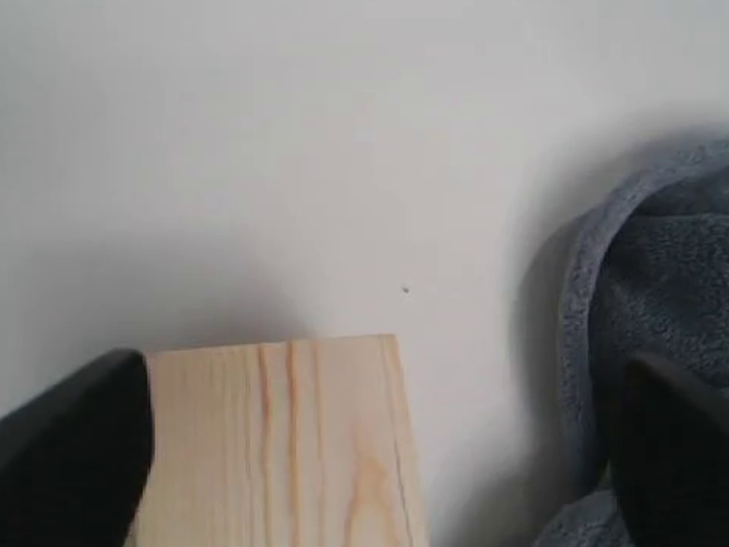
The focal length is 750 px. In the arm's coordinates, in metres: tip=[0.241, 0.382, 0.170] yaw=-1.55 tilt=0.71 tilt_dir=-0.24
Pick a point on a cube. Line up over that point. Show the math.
Cube: at (281, 480)
Spot straight below the gripper: (293, 462)
Error right in the picture ≈ -0.003 m
Error up in the picture ≈ -0.005 m
Picture right, in the arm's axes = (cos(yaw), sin(yaw)) = (cos(-1.55), sin(-1.55)) = (0.021, -1.000)
Picture up, in the arm's axes = (-sin(yaw), cos(yaw)) = (1.000, 0.021)
Move = error right × picture right + error up × picture up = -0.003 × (0.021, -1.000) + (-0.005) × (1.000, 0.021) = (-0.005, 0.003) m
Goal = tip + move = (0.241, 0.382) + (-0.005, 0.003) = (0.236, 0.385) m
Distance to move = √((-0.005)² + 0.003²) = 0.006 m
Lined up before the move (within 0.02 m)? 0.006 < 0.02, so yes
